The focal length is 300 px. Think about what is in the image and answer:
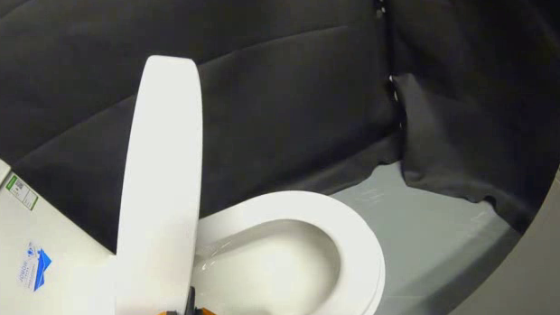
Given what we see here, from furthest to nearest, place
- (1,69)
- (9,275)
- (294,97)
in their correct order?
(294,97), (1,69), (9,275)

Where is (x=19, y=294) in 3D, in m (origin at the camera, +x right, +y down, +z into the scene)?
(-0.314, 0.194, 0.222)

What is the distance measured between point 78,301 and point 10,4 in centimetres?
70.7

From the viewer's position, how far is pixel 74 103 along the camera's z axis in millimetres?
534

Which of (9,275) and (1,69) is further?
(1,69)

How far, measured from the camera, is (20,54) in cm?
41.6

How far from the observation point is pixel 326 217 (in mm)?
460

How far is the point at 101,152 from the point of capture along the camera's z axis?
0.618m

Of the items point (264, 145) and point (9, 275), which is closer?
point (9, 275)

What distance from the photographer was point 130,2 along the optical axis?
19.25 inches

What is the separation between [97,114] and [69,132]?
8.6 centimetres

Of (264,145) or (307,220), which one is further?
(264,145)

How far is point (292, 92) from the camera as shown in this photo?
773mm

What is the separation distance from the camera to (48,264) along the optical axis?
30.6cm

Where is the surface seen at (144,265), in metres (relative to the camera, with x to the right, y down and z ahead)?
(-0.058, 0.055, 0.111)

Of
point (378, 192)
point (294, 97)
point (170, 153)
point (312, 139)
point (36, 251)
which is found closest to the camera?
point (170, 153)

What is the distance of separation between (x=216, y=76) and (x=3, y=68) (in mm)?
496

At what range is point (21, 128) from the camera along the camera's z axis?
0.487m

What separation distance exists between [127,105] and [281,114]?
0.391m

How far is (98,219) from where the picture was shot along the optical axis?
696 mm

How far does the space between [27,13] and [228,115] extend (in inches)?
22.01

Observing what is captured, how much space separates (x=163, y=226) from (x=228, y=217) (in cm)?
35.0

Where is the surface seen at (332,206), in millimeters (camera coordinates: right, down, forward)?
(90, 87, 479)
